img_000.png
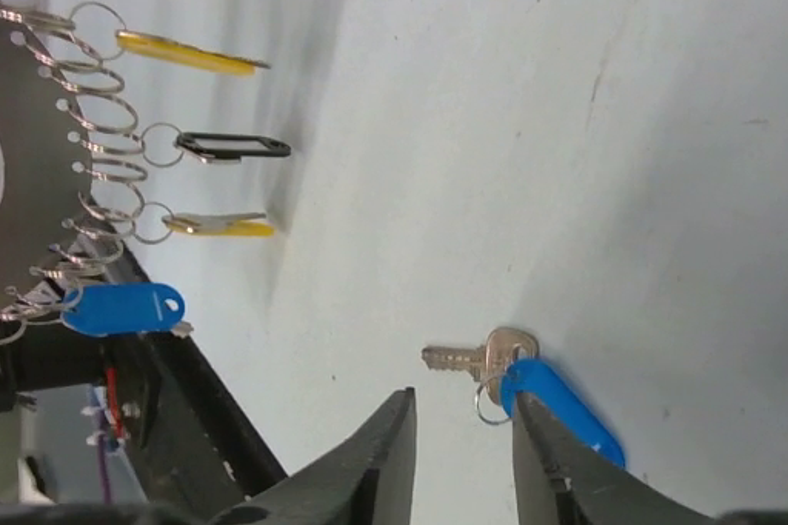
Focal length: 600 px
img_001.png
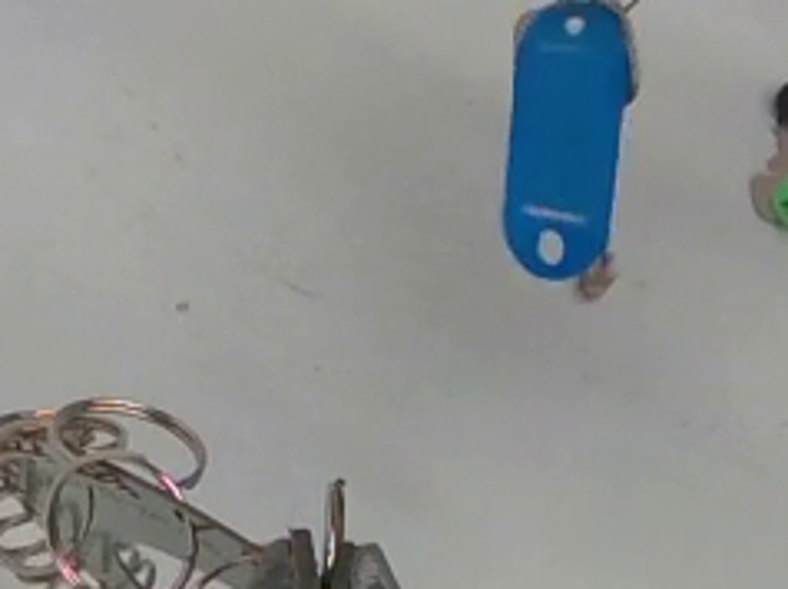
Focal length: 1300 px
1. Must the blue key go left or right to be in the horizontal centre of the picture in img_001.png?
left
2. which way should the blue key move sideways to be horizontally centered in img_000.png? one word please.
right
